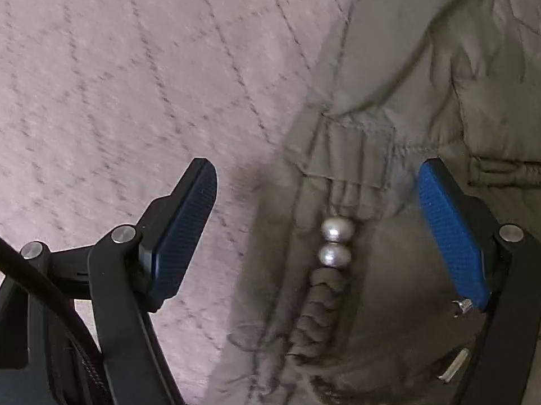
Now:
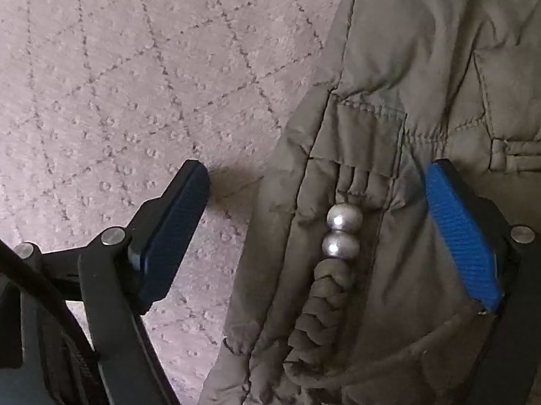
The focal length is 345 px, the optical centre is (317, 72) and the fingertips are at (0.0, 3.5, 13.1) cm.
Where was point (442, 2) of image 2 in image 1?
[425, 34]
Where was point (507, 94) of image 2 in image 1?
[480, 117]
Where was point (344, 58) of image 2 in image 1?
[336, 82]
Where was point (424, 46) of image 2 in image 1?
[409, 71]
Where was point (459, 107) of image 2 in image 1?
[440, 127]
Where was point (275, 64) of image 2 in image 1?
[266, 81]
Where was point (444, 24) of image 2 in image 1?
[427, 54]
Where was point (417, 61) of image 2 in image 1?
[402, 84]
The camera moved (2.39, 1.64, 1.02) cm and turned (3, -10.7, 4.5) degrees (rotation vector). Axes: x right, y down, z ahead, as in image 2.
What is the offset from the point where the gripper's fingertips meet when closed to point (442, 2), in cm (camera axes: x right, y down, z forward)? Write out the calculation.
Match in image 1: (425, 34)
Lens distortion: too large to triangulate
Depth ≈ 14.4 cm
Right of the camera ≈ 5.5 cm
Down from the camera ≈ -3.1 cm
From the fingertips = (right, down, depth) − fingertips = (5.5, -3.1, 14.4) − (0.0, 3.5, 13.1) = (5.5, -6.6, 1.3) cm
Between the fingers? no
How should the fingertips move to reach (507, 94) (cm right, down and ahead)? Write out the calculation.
Match in image 1: (480, 117)
Lens distortion: too large to triangulate
Depth ≈ 13.6 cm
Right of the camera ≈ 8.4 cm
Down from the camera ≈ 1.0 cm
From the fingertips = (right, down, depth) − fingertips = (8.4, 1.0, 13.6) − (0.0, 3.5, 13.1) = (8.4, -2.5, 0.5) cm
Between the fingers? no
